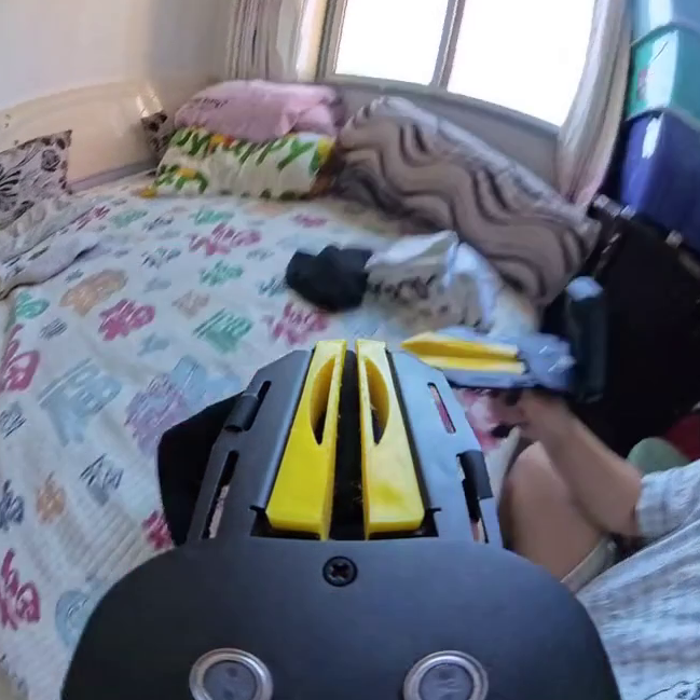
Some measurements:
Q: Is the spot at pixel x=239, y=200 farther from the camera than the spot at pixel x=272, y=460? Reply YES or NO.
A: YES
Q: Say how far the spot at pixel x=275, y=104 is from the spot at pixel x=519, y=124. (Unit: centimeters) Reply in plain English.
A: Close to 104.0 centimeters.
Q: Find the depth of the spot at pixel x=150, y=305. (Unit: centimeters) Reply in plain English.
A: It's about 53.3 centimeters away.
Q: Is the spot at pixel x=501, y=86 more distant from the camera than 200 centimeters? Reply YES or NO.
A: NO
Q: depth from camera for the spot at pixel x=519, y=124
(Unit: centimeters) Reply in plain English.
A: 92.7 centimeters or so.
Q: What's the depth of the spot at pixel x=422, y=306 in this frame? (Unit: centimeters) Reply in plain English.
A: The camera is 63.9 centimeters from the spot at pixel x=422, y=306.
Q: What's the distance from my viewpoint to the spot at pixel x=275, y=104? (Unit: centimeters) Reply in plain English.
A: It's about 99.6 centimeters away.
